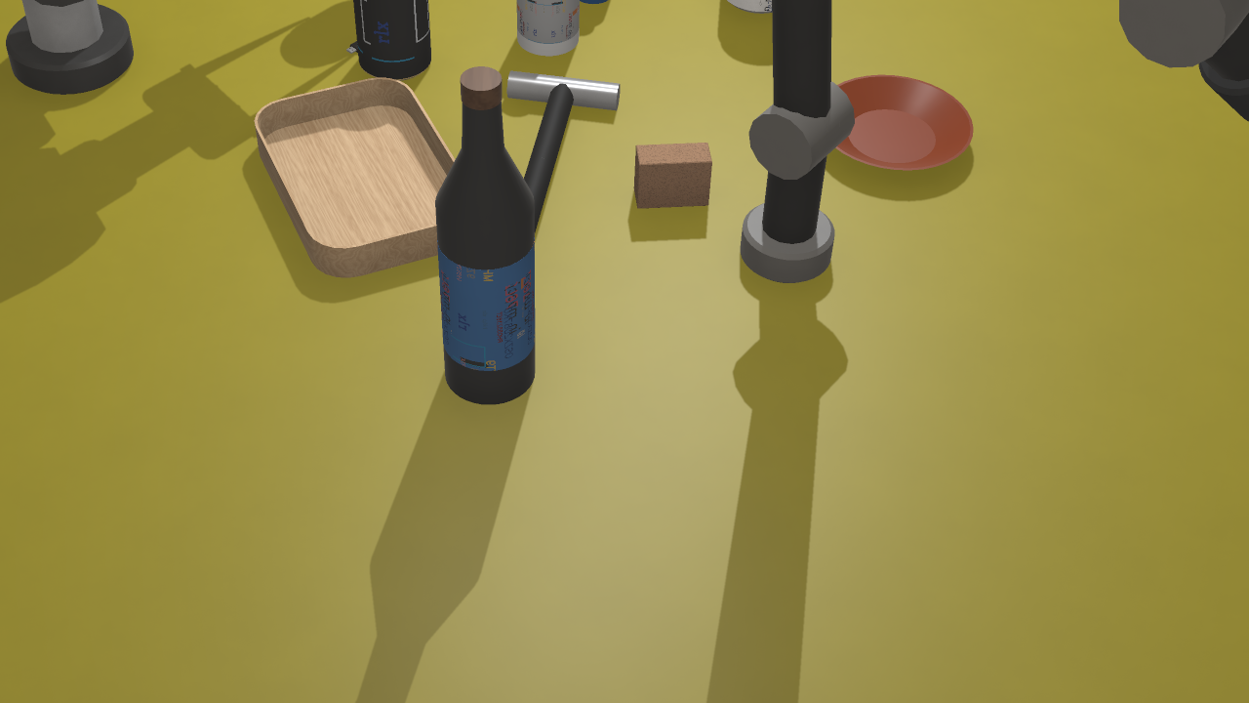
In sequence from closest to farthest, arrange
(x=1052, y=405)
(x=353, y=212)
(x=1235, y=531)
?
(x=1235, y=531)
(x=1052, y=405)
(x=353, y=212)

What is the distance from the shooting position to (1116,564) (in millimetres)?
1322

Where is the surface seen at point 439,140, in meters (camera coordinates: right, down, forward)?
(-0.174, -0.199, 1.617)

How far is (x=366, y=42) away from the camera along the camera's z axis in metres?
1.711

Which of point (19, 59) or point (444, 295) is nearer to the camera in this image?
point (444, 295)

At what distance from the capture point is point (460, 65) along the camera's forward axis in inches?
69.33

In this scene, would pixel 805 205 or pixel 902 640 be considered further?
pixel 805 205

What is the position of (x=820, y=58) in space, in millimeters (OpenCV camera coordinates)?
(160, -239, 1399)

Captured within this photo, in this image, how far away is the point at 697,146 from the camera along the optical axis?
62.66 inches

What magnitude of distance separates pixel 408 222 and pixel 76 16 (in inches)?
16.02

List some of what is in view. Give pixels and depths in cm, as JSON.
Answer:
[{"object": "box", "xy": [672, 175], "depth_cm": 158.3}, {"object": "bottle", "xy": [486, 255], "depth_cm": 130.6}]

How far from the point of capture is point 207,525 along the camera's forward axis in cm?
132.0

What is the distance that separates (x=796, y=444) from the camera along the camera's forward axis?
140.1 cm

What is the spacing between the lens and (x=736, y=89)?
5.735ft

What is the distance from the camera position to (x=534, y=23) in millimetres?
1754

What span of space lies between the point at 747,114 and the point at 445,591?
0.655m

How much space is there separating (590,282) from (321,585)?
396 mm

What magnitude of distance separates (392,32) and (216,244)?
0.968ft
